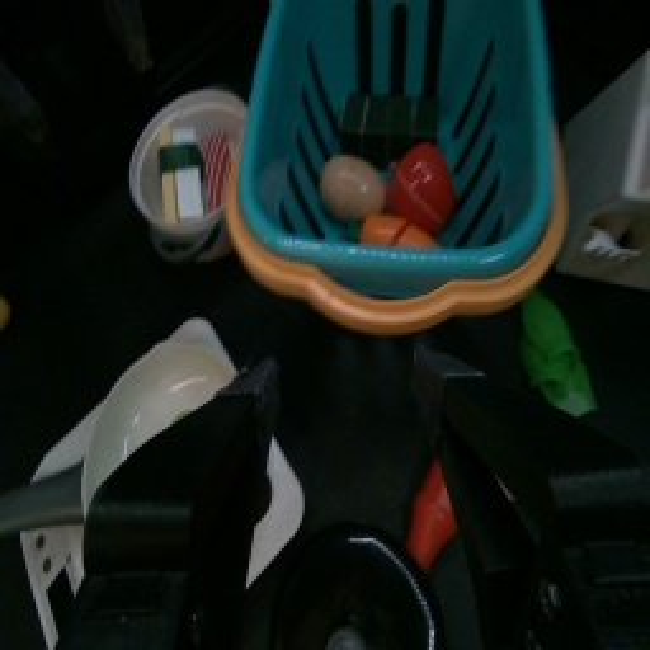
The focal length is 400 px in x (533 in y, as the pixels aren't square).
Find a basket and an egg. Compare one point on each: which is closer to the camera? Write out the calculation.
Basket: at (280, 242), depth ≈ 20.2 cm
Egg: at (354, 184), depth ≈ 31.5 cm
Comparison: 20.2 < 31.5
Closer to the camera: basket
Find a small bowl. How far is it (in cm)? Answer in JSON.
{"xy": [189, 166], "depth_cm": 33.6}
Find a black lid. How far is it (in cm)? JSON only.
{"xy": [354, 600], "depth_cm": 24.0}
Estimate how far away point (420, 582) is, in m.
0.24
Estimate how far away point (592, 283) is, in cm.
31.1
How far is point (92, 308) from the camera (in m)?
0.36
